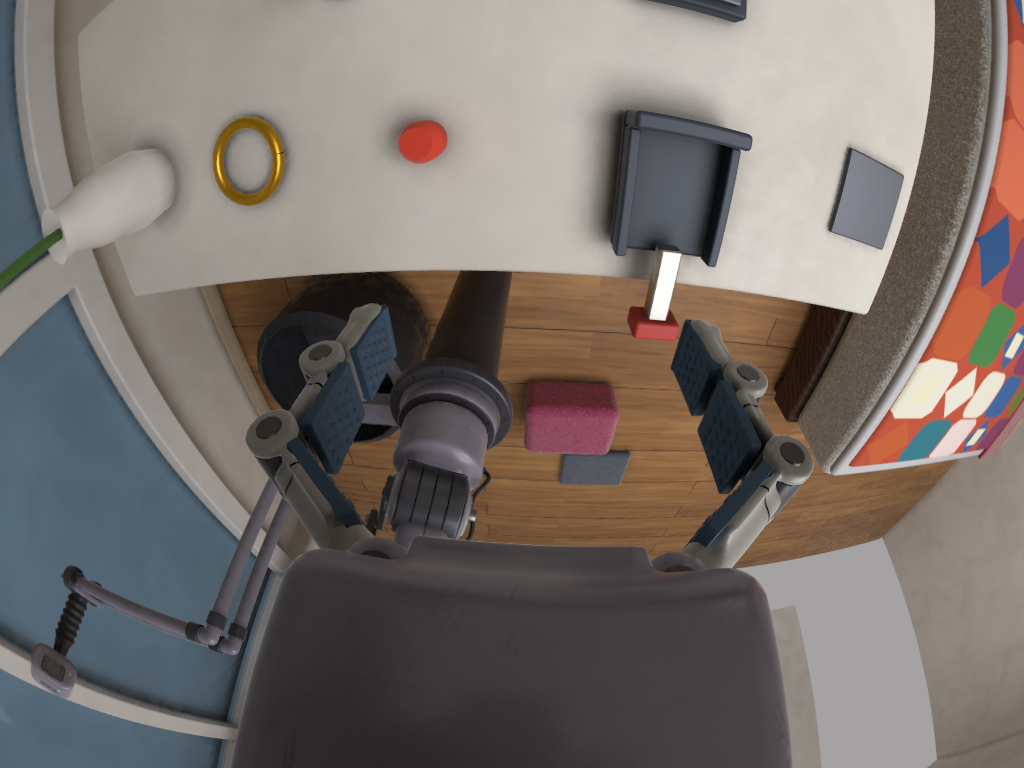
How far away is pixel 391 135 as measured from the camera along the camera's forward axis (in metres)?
0.346

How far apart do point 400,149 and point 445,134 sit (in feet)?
0.173

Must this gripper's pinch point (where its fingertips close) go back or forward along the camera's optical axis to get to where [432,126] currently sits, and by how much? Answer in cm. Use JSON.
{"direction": "forward", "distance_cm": 17.6}

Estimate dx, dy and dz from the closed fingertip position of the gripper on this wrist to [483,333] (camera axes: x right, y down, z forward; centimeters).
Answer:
(-5.2, -5.8, 44.5)

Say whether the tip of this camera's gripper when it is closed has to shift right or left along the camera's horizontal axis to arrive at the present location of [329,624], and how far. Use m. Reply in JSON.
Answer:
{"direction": "left", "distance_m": 0.032}

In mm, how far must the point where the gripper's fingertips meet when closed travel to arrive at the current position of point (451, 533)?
302

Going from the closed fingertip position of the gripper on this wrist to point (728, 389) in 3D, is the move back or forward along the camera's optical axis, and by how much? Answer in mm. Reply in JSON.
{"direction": "back", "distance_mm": 39}

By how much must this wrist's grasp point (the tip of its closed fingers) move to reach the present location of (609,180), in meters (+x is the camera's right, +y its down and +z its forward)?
(0.096, -0.201, 0.231)

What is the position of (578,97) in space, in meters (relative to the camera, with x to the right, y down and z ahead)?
(0.067, -0.288, 0.313)

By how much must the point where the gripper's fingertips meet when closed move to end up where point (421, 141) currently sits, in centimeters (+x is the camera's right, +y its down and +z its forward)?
(-9.6, -21.5, 17.8)

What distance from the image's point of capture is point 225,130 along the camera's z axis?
0.308 m

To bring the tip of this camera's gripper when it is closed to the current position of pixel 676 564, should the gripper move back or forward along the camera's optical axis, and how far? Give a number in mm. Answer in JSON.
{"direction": "back", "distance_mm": 78}

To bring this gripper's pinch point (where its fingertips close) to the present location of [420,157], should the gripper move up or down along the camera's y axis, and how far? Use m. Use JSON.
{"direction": "up", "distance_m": 0.203}

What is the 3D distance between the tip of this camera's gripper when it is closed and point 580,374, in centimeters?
149.4

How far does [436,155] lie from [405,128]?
0.043 m

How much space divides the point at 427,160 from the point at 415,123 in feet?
0.135

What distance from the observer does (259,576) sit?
0.364 meters

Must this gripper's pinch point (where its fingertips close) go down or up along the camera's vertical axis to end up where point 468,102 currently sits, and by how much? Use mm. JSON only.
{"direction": "up", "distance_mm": 269}

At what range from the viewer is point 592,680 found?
3.6 centimetres

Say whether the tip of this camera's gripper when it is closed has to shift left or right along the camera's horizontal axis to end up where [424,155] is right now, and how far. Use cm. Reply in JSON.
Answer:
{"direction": "left", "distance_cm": 9.4}
